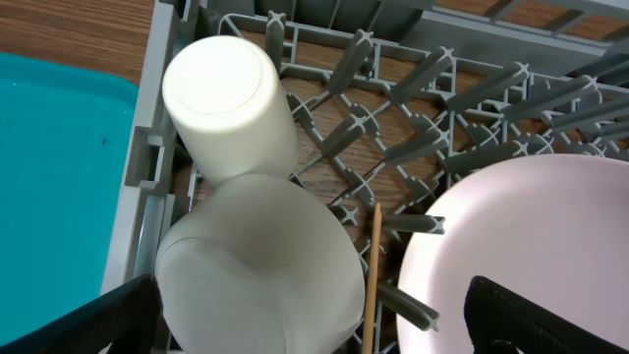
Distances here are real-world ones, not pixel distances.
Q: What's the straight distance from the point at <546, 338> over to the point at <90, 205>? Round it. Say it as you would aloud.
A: Eleven inches
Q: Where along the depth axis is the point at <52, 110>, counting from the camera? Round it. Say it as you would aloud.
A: Ten inches
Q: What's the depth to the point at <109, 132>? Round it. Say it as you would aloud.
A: Ten inches
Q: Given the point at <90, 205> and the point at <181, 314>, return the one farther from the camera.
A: The point at <90, 205>
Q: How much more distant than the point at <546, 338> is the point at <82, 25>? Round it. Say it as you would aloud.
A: Eight inches
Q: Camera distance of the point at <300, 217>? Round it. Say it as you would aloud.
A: Six inches
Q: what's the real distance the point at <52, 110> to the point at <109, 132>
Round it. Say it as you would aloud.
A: Two inches
